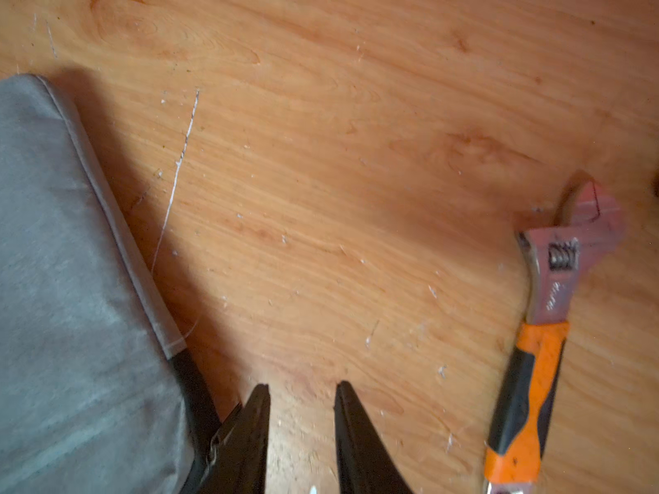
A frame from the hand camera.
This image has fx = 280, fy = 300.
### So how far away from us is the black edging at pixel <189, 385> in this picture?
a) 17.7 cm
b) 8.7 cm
a) 17.7 cm

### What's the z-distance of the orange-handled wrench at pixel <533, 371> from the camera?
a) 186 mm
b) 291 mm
a) 186 mm

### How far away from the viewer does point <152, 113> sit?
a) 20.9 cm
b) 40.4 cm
a) 20.9 cm

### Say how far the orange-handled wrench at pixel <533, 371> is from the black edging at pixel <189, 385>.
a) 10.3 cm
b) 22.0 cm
b) 22.0 cm

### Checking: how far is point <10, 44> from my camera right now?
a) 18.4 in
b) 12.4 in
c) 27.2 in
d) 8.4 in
d) 8.4 in

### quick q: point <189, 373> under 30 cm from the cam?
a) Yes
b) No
a) Yes

